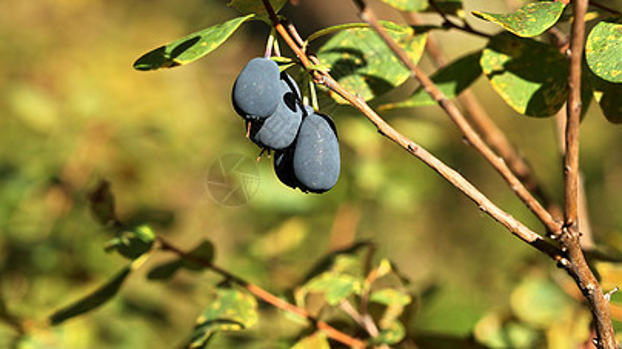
measured depth of the cluster of blue berries at <287, 126> - 18 cm
the thin twig at <441, 96> range from camera - 18 cm
the leaf with brown spot at <190, 46> camera range - 17 cm
the ripe blueberry at <316, 154> depth - 18 cm
estimated depth of the surface at <385, 80> - 20 cm
est. distance the thin twig at <441, 96> to the leaf with brown spot at <190, 46> - 4 cm
the surface at <602, 60> depth value - 18 cm
the surface at <601, 42> camera range - 19 cm
